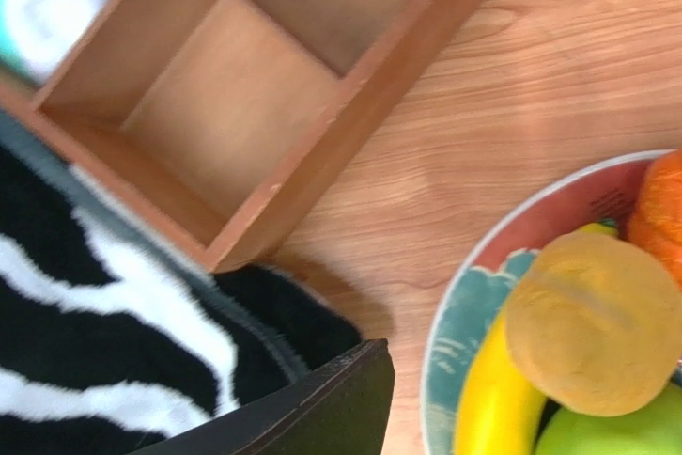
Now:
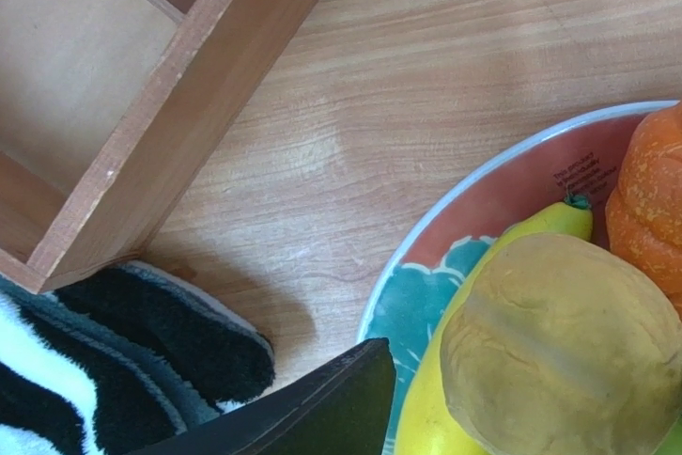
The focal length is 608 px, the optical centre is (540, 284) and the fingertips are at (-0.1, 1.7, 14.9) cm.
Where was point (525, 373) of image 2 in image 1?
[570, 313]
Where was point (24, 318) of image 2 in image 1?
[192, 295]
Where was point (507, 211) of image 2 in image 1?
[553, 230]
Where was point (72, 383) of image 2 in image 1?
[218, 348]
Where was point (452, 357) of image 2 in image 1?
[517, 307]
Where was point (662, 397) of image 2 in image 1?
[668, 332]
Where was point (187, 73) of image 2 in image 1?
[337, 119]
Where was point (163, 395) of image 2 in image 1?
[284, 361]
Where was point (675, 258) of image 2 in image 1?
[678, 252]
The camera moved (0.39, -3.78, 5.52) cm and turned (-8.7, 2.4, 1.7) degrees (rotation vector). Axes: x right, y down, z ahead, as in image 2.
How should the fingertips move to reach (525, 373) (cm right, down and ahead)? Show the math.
In image 1: (570, 313)
Lens distortion: small
Corrected for the turn = (570, 313) rotated by (8.7, -2.4, -1.7) degrees = (544, 220)
Shift in y = 220 − 373 = -153 px
Pixels from centre = 220 − 284 = -64 px
Depth = (focal length × move down − pixels from centre × move ahead) / shift = (608 × (-3.78) − (-64) × 5.52) / (-153) = (-2298.24 − (-353.28)) / (-153) = -1944.96 / (-153) = 12.7 cm
Right of the camera = (x − centre x) × depth / focal length = (525 − 540) × 12.7 / 608 = -0.3 cm
Down from the camera = (y − centre y) × depth / focal length = (373 − 284) × 12.7 / 608 = 1.9 cm
From the fingertips = (right, down, depth) − fingertips = (-0.3, 1.9, 12.7) − (-0.1, 1.7, 14.9) = (-0.2, 0.2, -2.2) cm
Between the fingers? maybe
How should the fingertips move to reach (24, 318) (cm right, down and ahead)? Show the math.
In image 1: (192, 295)
Lens distortion: small
Corrected for the turn = (192, 295) rotated by (8.7, -2.4, -1.7) degrees = (154, 212)
Shift in x = 154 − 24 = 130 px
Pixels from centre = 154 − 540 = -386 px
Depth = (focal length × move right − pixels from centre × move ahead) / shift = (608 × 0.39 − (-386) × 5.52) / 130 = (237.12 − (-2130.72)) / 130 = 2367.84 / 130 = 18.2 cm
Right of the camera ≈ -15.7 cm
Down from the camera ≈ 1.0 cm
From the fingertips = (right, down, depth) − fingertips = (-15.7, 1.0, 18.2) − (-0.1, 1.7, 14.9) = (-15.6, -0.7, 3.3) cm
Between the fingers? no
